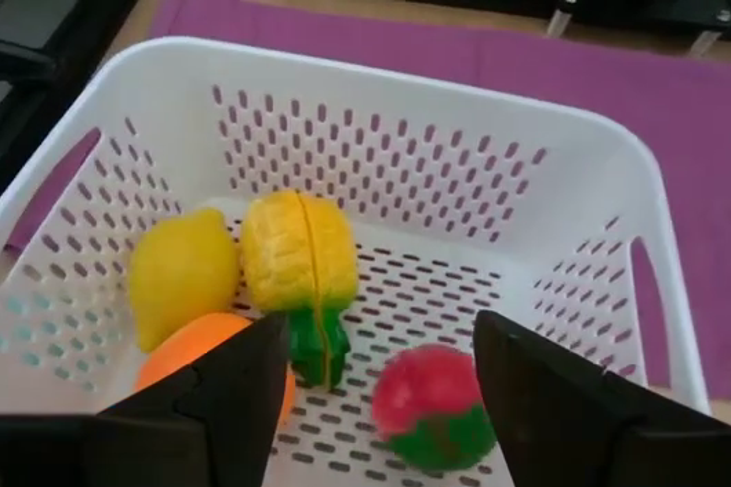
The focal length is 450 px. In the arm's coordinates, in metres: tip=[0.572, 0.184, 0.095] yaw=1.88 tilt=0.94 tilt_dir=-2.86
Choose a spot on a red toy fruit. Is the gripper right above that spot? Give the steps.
Red toy fruit: pixel (429, 414)
Where the gripper would land: (366, 402)
Gap right in the picture ≈ 0.019 m
Gap up in the picture ≈ -0.008 m
Picture right, in the arm's axes = (cos(yaw), sin(yaw)) = (cos(1.88), sin(1.88)) = (-0.304, 0.953)
Picture up, in the arm's axes = (-sin(yaw), cos(yaw)) = (-0.953, -0.304)
Move = gap right × picture right + gap up × picture up = 0.019 × (-0.304, 0.953) + (-0.008) × (-0.953, -0.304) = (0.002, 0.021) m
New position = tip + move = (0.572, 0.184) + (0.002, 0.021) = (0.574, 0.205) m
Distance to move = √(0.002² + 0.021²) = 0.021 m
Lined up (within 0.02 m)? 0.021 ≥ 0.02, so no
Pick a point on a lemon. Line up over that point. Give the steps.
Lemon: pixel (184, 257)
Where the gripper would land: (366, 402)
Gap right in the picture ≈ -0.068 m
Gap up in the picture ≈ 0.045 m
Picture right, in the arm's axes = (cos(yaw), sin(yaw)) = (cos(1.88), sin(1.88)) = (-0.304, 0.953)
Picture up, in the arm's axes = (-sin(yaw), cos(yaw)) = (-0.953, -0.304)
Move = gap right × picture right + gap up × picture up = -0.068 × (-0.304, 0.953) + 0.045 × (-0.953, -0.304) = (-0.022, -0.078) m
New position = tip + move = (0.572, 0.184) + (-0.022, -0.078) = (0.550, 0.106) m
Distance to move = √((-0.022)² + (-0.078)²) = 0.081 m
Already lined up (within 0.02 m)? 0.081 ≥ 0.02, so no
